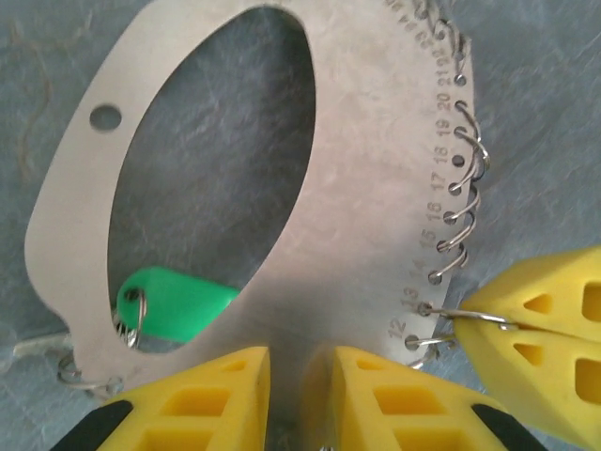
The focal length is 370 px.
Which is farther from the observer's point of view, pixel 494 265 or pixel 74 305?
pixel 494 265

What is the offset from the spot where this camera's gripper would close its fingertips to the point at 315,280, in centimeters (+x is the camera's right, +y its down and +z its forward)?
(0.4, -1.9, 1.1)

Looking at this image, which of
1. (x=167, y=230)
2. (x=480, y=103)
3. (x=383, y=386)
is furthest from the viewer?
(x=480, y=103)

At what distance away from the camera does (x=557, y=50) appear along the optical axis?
0.212 m

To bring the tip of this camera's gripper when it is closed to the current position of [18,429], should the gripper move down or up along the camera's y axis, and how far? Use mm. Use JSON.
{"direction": "down", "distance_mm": 27}

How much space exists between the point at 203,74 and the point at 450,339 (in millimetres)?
117

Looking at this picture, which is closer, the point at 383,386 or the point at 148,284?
the point at 383,386

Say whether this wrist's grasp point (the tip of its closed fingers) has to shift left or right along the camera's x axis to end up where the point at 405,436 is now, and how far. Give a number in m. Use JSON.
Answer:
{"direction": "right", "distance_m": 0.016}

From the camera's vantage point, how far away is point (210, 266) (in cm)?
13.3

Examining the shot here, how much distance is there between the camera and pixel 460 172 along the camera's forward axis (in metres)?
0.113

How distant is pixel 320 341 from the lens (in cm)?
10.0

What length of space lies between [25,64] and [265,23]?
0.258 feet

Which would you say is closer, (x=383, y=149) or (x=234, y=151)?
(x=383, y=149)

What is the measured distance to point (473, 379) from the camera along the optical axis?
19.9cm

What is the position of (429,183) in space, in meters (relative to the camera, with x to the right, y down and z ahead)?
(0.041, -0.013, 0.113)

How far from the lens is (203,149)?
0.130 metres

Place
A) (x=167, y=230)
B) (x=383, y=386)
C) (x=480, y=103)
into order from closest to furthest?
(x=383, y=386)
(x=167, y=230)
(x=480, y=103)

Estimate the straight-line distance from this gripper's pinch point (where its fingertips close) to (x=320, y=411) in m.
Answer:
0.014

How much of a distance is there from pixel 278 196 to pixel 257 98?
3.7 cm

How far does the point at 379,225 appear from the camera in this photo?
0.109 m

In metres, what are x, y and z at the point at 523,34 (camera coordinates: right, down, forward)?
(0.124, -0.104, 0.199)

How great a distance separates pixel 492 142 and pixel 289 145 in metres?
0.118

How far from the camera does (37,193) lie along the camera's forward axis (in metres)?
0.109

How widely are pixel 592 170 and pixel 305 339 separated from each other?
242 millimetres

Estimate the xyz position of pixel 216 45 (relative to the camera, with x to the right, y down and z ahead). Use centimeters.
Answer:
(-2.8, -6.4, 12.9)

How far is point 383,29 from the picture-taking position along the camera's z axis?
12.3cm

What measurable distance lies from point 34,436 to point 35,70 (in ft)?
0.363
